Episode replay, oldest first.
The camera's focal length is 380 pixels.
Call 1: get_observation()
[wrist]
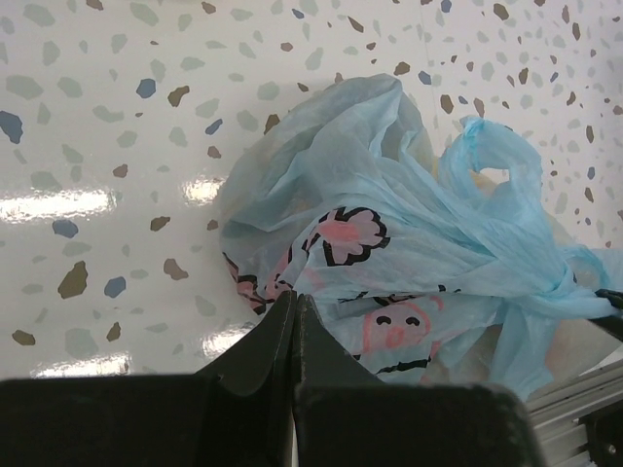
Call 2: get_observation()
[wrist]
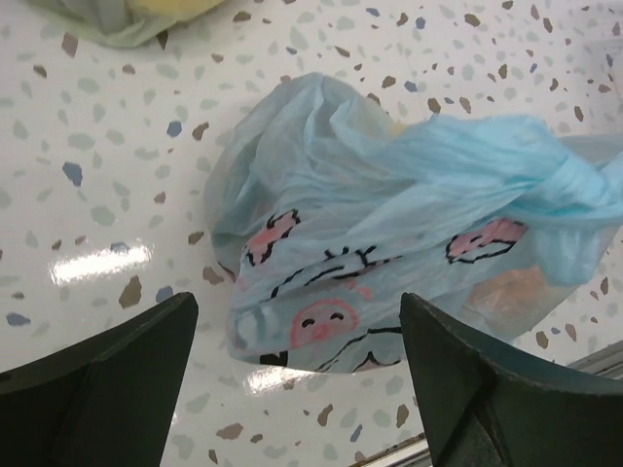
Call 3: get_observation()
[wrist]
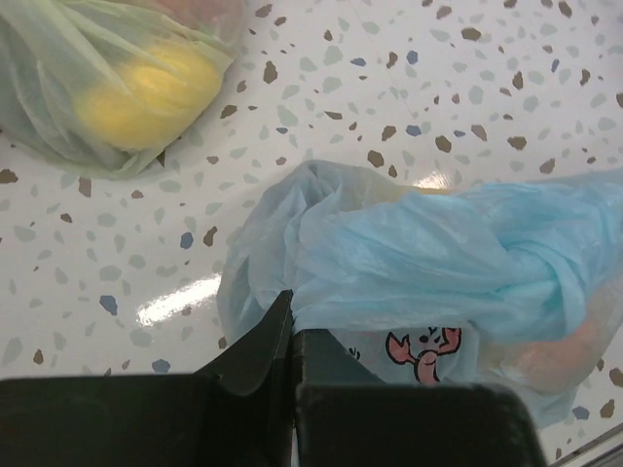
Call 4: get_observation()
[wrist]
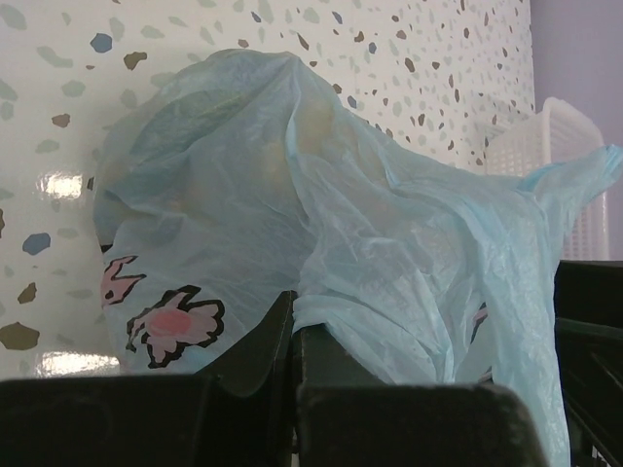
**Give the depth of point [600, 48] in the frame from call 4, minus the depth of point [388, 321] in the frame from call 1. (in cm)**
52.3 cm

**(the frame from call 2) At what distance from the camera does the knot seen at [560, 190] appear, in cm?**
about 15.5 cm

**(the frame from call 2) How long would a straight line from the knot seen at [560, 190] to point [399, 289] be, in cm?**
about 8.2 cm

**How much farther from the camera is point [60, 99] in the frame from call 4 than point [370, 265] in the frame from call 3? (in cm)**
11.8 cm

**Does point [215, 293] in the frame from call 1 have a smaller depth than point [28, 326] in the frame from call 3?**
yes

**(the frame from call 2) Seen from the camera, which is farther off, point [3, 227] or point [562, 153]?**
point [3, 227]

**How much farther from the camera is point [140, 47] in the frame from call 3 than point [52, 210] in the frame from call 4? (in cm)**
4.0 cm

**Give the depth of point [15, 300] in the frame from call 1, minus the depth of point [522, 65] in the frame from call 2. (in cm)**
-20.6 cm

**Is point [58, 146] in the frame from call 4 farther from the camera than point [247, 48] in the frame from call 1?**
no

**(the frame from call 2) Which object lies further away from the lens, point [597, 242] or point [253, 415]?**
point [253, 415]

